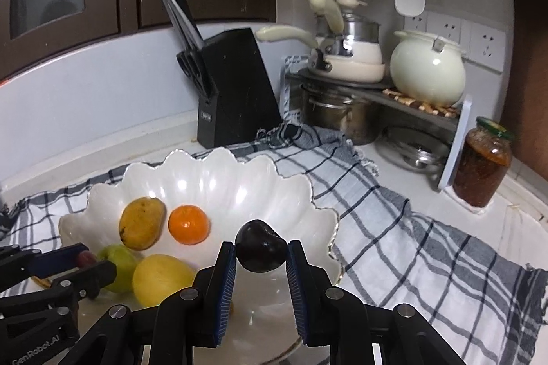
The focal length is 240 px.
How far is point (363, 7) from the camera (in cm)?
45.5
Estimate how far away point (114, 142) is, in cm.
41.7
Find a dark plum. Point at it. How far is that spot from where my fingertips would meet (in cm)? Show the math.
Where the fingertips would meet: pixel (262, 251), depth: about 12.9 cm
Dark plum: pixel (260, 246), depth: about 11.2 cm
Ahead = object depth - fingertip depth = 11.2 - 12.9 = -1.7 cm
Right of the fingertips: about -0.1 cm
Down from the fingertips: about -0.7 cm
Total distance = sqrt(ahead^2 + right^2 + down^2) = sqrt((-1.7)^2 + (-0.1)^2 + (-0.7)^2) = 1.8 cm
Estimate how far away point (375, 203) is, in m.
0.31
